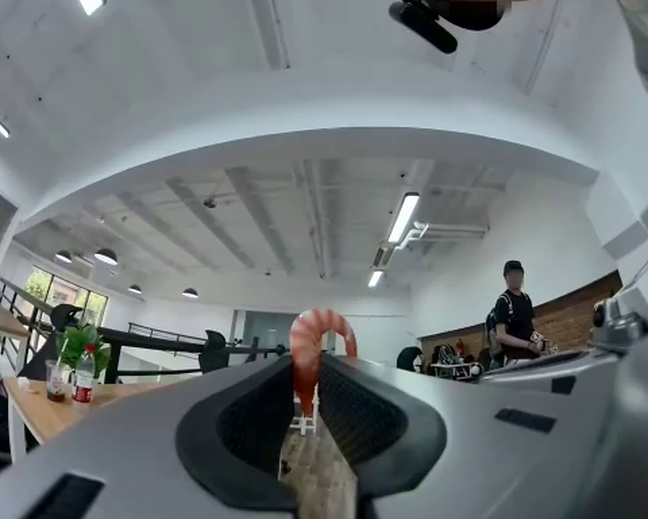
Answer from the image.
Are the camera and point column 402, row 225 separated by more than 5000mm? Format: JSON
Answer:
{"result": false}
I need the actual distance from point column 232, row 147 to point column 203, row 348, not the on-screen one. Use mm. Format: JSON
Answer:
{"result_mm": 1574}
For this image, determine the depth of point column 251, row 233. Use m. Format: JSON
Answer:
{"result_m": 5.073}
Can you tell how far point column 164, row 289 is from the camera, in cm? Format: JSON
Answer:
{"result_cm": 633.2}
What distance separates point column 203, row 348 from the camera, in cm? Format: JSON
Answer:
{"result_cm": 147.3}
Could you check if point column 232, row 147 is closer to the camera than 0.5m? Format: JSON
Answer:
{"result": false}
